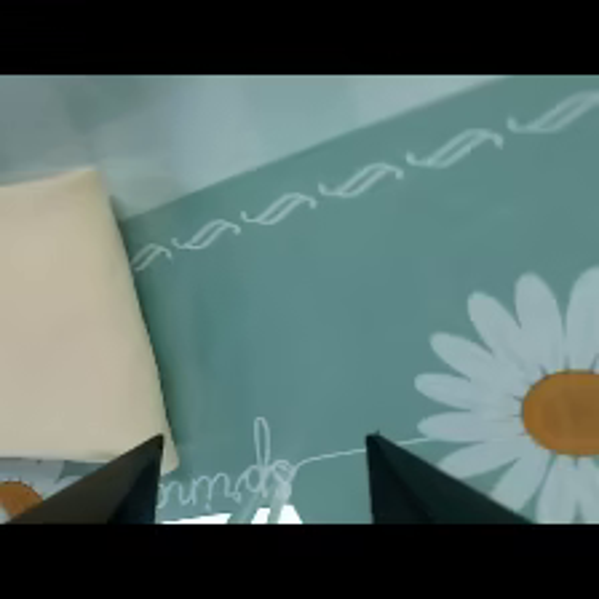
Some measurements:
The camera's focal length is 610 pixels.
Q: Depth estimate for point x=156, y=102, please. (in cm) No need to be exact. Format: JSON
A: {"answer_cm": 26}
Q: Is point x=466, y=463 farther from the camera than point x=25, y=268, or is it the other way around? Format: JSON
A: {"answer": "point x=25, y=268"}
Q: How far does the camera sit from point x=28, y=233? (in cm) No need to be exact. Format: JSON
A: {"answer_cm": 30}
